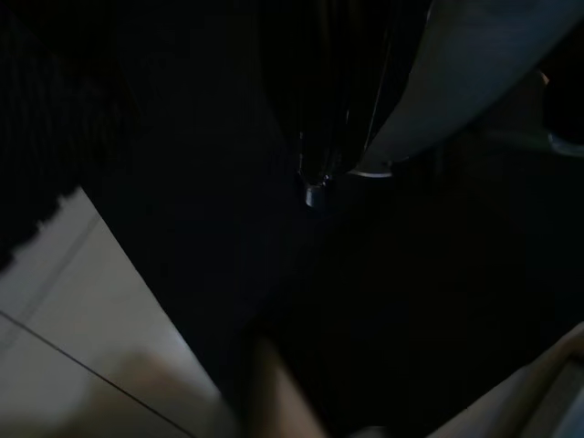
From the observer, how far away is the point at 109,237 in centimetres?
59.2

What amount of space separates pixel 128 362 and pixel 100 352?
4.7cm

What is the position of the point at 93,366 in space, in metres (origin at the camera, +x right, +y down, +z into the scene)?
(-0.326, 0.229, 0.581)

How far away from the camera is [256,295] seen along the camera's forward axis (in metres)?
0.61

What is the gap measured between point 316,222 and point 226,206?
0.511 feet

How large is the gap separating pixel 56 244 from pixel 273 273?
1.177 ft

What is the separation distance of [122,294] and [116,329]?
5.9 centimetres

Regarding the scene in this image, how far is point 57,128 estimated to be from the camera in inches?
20.67

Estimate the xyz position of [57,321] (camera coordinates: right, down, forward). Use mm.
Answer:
(-384, 155, 578)

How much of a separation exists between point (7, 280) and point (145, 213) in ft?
0.79

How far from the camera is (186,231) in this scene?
0.60m

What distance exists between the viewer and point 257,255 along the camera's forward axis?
614mm

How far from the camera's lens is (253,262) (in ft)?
2.01

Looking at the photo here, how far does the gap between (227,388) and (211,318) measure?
0.12 meters

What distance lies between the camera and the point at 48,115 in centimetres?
50.6

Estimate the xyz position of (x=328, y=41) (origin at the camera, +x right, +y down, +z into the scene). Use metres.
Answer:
(0.006, -0.033, 0.063)

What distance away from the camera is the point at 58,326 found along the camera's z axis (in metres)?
0.58

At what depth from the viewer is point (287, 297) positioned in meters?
0.62
